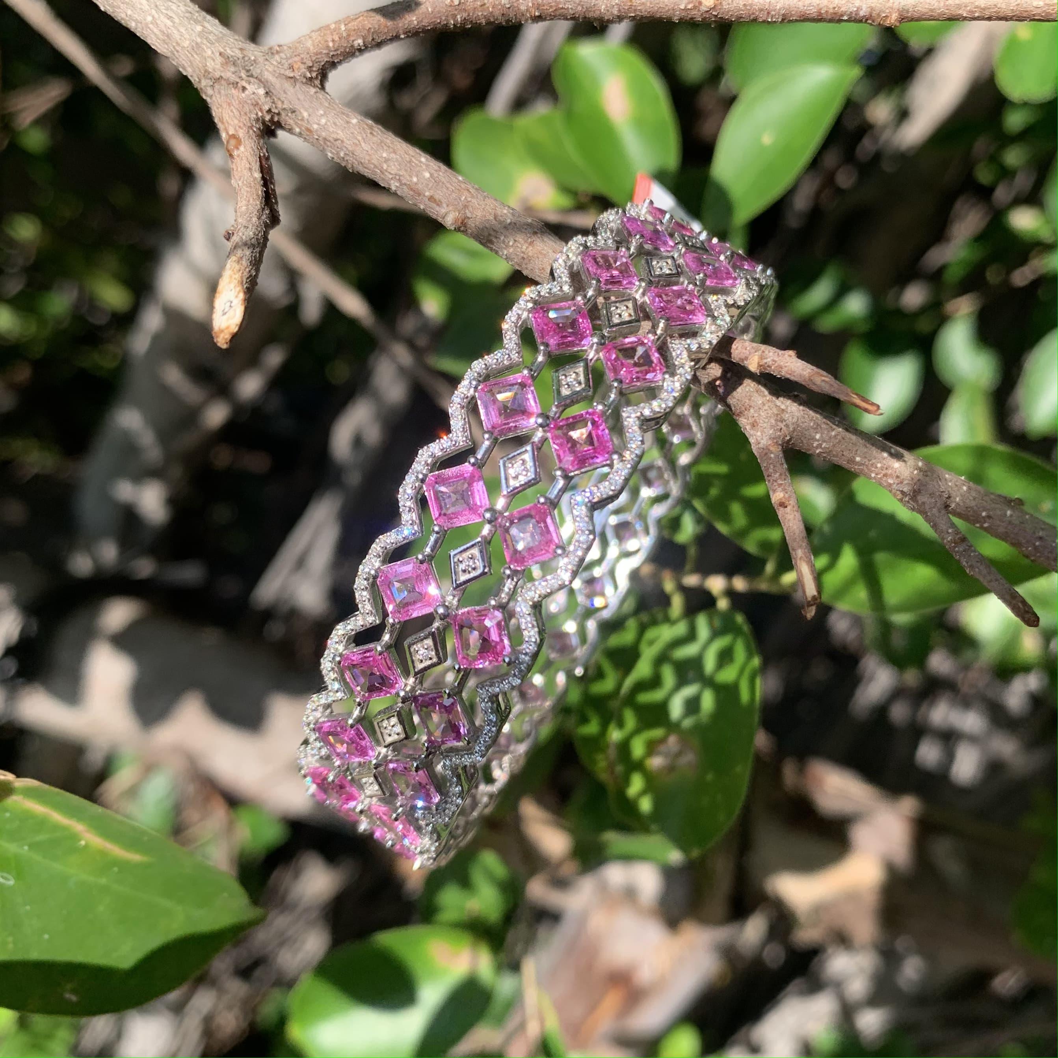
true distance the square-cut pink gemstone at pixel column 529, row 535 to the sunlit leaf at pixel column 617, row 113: 2 inches.
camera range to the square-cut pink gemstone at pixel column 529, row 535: 4 inches.
